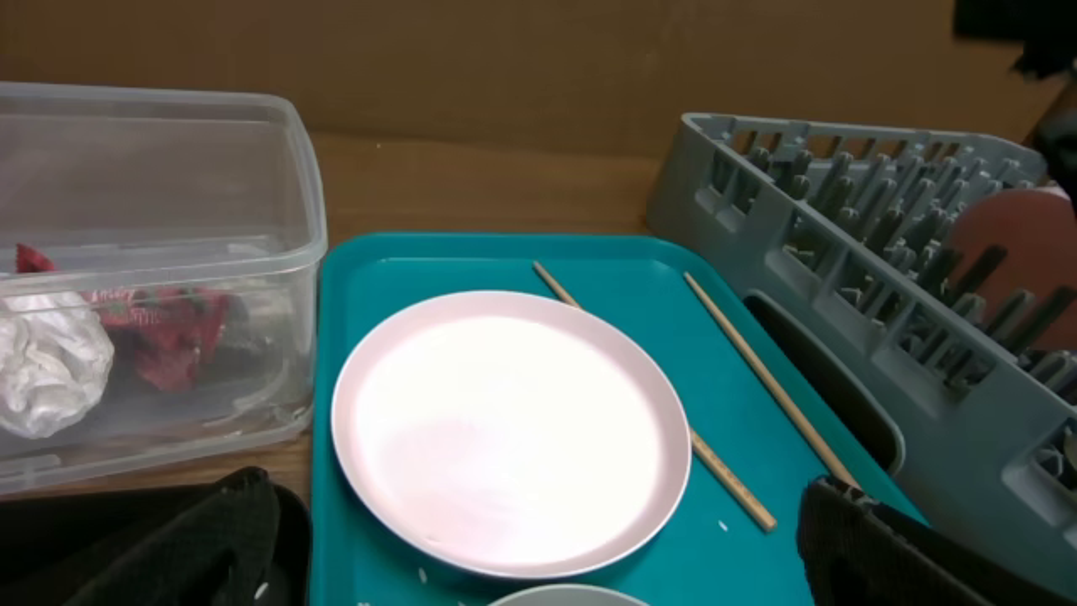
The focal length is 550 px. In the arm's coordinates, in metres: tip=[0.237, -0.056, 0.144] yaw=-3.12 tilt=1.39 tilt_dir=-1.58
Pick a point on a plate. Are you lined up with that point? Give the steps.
Plate: at (514, 445)
Spot straight below the gripper: below the picture
Offset right in the picture ≈ 0.017 m
Offset up in the picture ≈ 0.128 m
Picture right, in the arm's axes = (cos(yaw), sin(yaw)) = (cos(-3.12), sin(-3.12)) = (-1.000, -0.022)
Picture up, in the arm's axes = (-sin(yaw), cos(yaw)) = (0.022, -1.000)
Move = offset right × picture right + offset up × picture up = 0.017 × (-1.000, -0.022) + 0.128 × (0.022, -1.000) = (-0.014, -0.128) m
Target = tip + move = (0.237, -0.056) + (-0.014, -0.128) = (0.223, -0.184) m
Length of the move = √((-0.014)² + (-0.128)²) = 0.129 m
Lined up (within 0.02 m)? 0.129 ≥ 0.02, so no
